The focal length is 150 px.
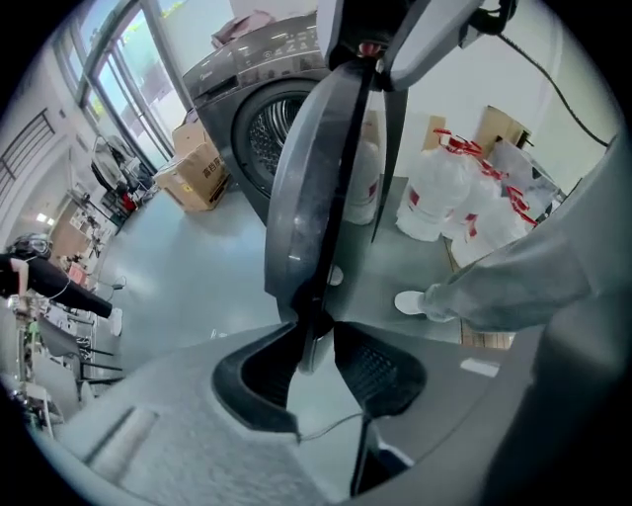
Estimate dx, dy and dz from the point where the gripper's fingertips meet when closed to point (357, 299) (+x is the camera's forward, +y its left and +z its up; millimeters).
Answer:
(523, -182, -165)

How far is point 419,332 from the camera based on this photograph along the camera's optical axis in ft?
1.737

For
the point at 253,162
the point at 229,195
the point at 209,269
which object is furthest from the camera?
the point at 229,195

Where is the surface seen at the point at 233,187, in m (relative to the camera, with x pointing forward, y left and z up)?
(1.248, 0.773, 0.603)

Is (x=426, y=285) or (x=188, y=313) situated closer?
(x=426, y=285)

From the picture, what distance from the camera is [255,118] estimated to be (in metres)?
0.327

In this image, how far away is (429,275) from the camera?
62.6cm

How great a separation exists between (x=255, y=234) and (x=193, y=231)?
665 millimetres

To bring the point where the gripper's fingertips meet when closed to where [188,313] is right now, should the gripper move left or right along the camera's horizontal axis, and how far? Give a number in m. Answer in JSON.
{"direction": "left", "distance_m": 0.808}

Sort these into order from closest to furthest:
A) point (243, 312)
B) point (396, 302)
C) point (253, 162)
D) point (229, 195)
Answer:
1. point (253, 162)
2. point (396, 302)
3. point (243, 312)
4. point (229, 195)

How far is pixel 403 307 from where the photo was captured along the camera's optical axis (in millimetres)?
567

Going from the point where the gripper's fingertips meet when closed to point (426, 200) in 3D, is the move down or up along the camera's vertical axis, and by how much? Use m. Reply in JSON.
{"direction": "up", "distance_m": 0.276}

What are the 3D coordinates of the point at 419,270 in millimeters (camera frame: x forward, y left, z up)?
(646, -511, -96)

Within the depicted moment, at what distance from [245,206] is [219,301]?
736mm

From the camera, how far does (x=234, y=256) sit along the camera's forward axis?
88.6 cm

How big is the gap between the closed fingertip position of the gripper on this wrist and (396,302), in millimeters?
613

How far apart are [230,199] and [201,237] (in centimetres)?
41.5

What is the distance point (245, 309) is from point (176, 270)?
74.4cm

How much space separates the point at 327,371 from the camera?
53.6cm

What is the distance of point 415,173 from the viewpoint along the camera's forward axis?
533 mm

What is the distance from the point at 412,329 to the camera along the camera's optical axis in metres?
0.540

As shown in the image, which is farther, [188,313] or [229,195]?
[229,195]

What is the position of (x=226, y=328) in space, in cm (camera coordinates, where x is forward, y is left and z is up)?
(67.6, 47.3, -41.5)

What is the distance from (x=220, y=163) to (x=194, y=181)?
1.083 ft

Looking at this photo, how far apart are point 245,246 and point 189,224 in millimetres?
769

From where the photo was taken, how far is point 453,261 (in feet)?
2.058
